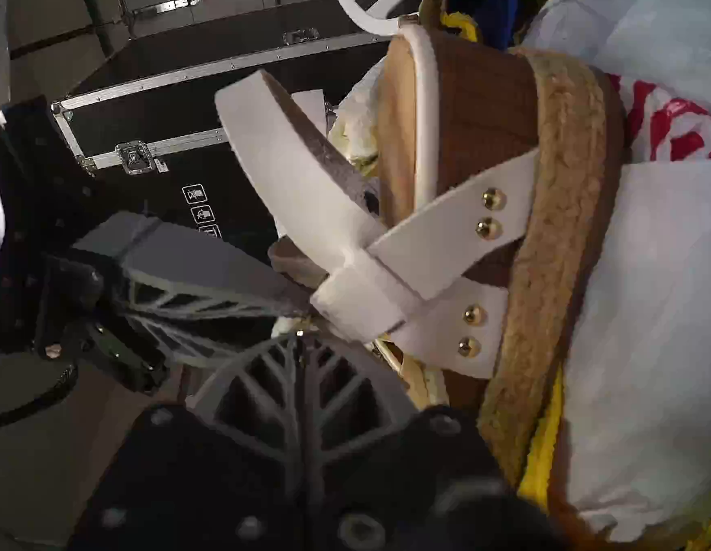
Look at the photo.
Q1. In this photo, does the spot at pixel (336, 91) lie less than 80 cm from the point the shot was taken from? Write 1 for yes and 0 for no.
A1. 0

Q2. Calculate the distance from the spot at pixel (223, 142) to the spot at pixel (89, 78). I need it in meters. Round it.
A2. roughly 0.51 m

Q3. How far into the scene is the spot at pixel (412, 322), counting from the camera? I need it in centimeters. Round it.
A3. Roughly 12 cm.

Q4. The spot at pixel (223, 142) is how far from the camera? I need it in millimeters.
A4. The depth is 1136 mm.

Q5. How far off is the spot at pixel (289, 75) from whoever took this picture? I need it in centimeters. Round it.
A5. Depth: 104 cm.

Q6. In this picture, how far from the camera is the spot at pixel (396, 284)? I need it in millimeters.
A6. I'd say 110 mm.

